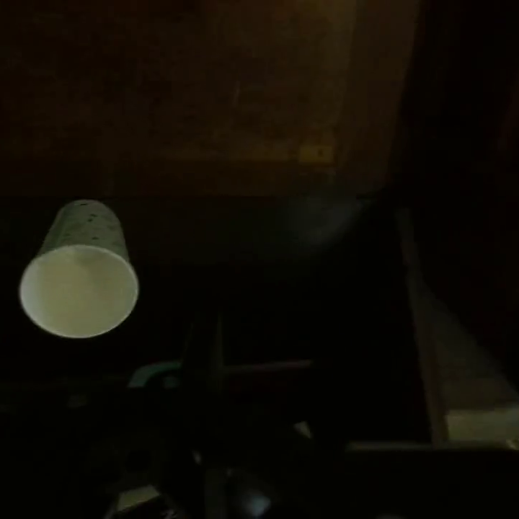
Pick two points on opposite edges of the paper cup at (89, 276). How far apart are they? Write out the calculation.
True size ≈ 8.3 cm
Edges: (41, 248), (135, 303)
Size in pixels = √((135 - 41)² + (303 - 248)²) = 109 px
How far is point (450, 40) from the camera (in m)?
1.192
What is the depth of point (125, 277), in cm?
43.0
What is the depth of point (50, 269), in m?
0.441
